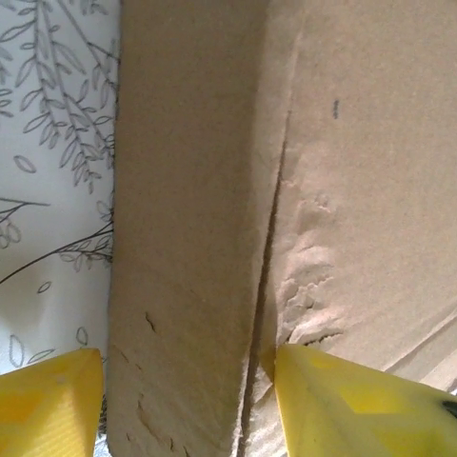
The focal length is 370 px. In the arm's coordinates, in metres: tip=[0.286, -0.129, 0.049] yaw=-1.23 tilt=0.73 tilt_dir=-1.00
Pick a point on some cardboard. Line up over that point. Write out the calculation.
Cardboard: pixel (300, 137)
Spot straight below the gripper: (174, 354)
Error right in the image ≈ 0.027 m
Error up in the image ≈ 0.055 m
Image right, in the arm's axes = (cos(yaw), sin(yaw)) = (cos(-1.23), sin(-1.23)) = (0.334, -0.942)
Image up, in the arm's axes = (-sin(yaw), cos(yaw)) = (0.942, 0.334)
Move = error right × image right + error up × image up = 0.027 × (0.334, -0.942) + 0.055 × (0.942, 0.334) = (0.061, -0.007) m
Target = tip + move = (0.286, -0.129) + (0.061, -0.007) = (0.347, -0.136) m
Length of the move = √(0.061² + (-0.007)²) = 0.061 m
Lined up before the move (within 0.02 m)? 0.061 ≥ 0.02, so no
